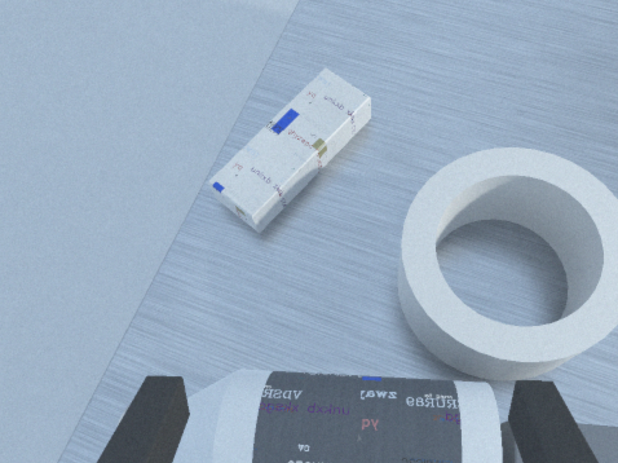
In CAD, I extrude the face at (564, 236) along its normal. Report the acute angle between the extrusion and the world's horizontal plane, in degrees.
Approximately 0 degrees.

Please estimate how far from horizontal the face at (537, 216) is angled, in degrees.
Approximately 90 degrees.

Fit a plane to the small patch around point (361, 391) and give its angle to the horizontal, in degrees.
Approximately 45 degrees.

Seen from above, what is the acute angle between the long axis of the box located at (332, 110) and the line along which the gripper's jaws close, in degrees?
Approximately 50 degrees.

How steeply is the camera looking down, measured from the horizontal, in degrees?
Approximately 64 degrees.

